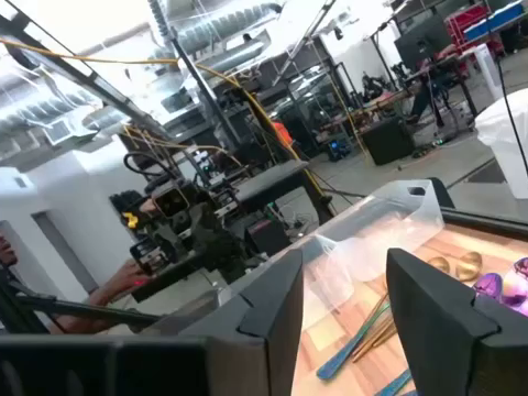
wrist view, fingers at the handle at 327,370, up or down?
=> down
How far must the jaws travel forward to reach the level of the handle at 327,370?
=> roughly 212 mm
